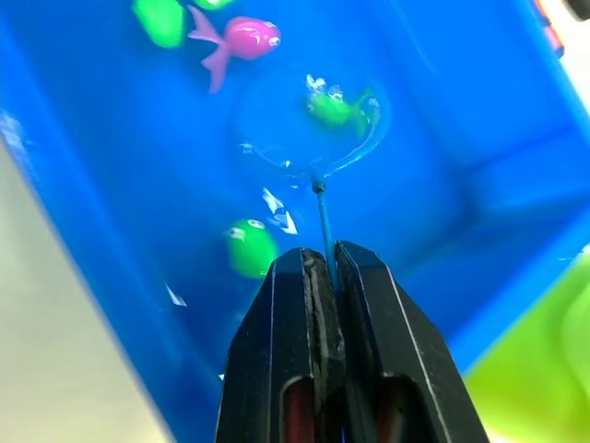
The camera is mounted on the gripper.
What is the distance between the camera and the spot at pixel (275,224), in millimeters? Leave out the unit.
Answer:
157
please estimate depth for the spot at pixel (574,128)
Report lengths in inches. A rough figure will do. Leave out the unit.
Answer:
6
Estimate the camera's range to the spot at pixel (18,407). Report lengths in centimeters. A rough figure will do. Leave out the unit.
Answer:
12
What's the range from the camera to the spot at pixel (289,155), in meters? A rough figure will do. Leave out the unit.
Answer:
0.17
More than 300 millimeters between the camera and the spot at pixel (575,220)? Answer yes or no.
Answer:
no
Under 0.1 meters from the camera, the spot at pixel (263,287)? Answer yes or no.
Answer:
yes
